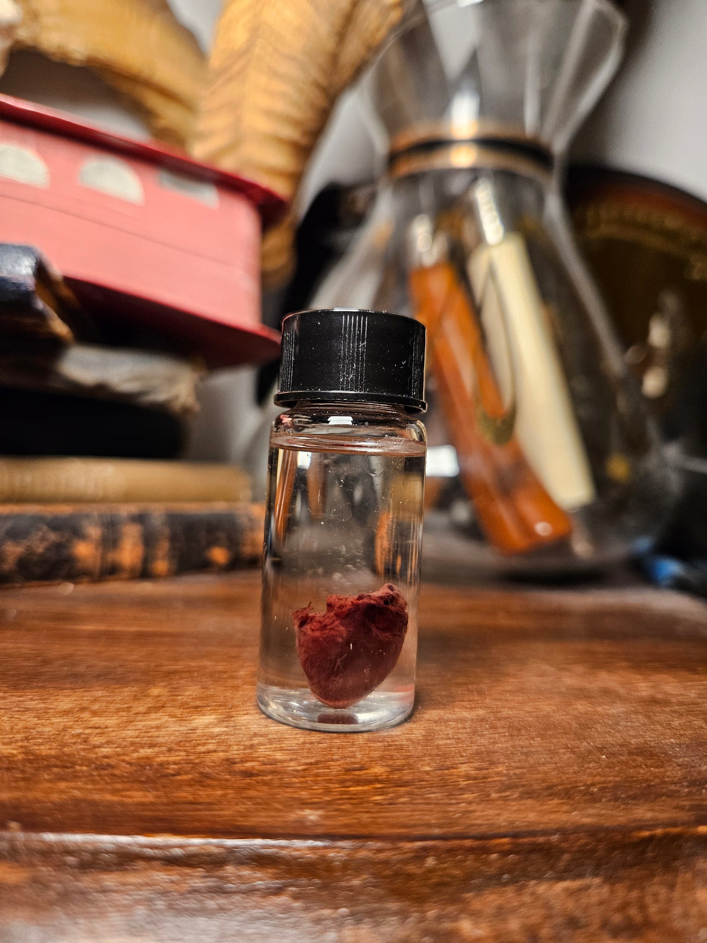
Q: What's the 3D distance the dark red heart specimen at (x=351, y=643) to the glass vial at (x=345, y=524) (centimeters)?
A: Approximately 2 centimeters.
Q: How wide is the glass vial at (x=345, y=524) where the fingers would close on it (centimeters)?
A: Approximately 2 centimeters.
Q: Longest side of the glass vial at (x=345, y=524) — how long (centimeters)?
A: Approximately 6 centimeters.
Q: How far is the glass vial at (x=345, y=524) from me, looking through this camera (centimeters)?
A: Approximately 14 centimeters.
